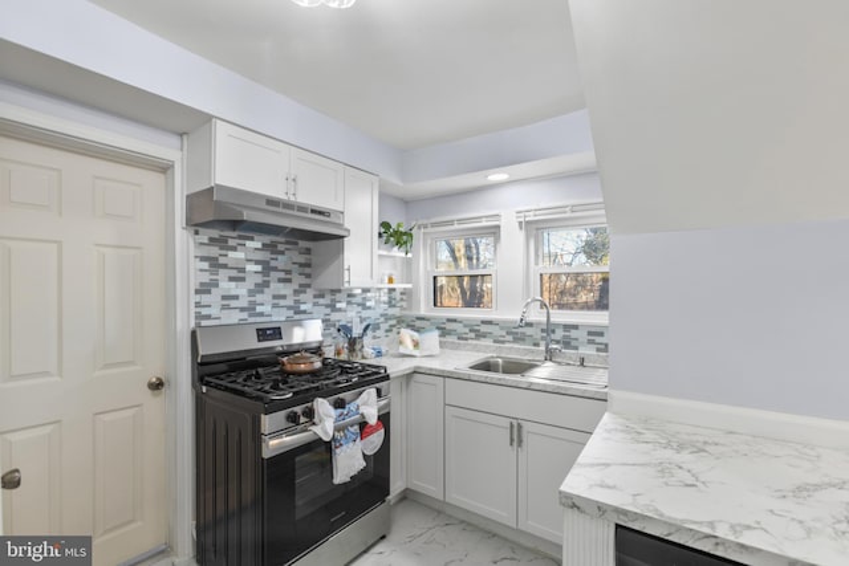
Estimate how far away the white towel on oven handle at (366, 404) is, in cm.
192.2
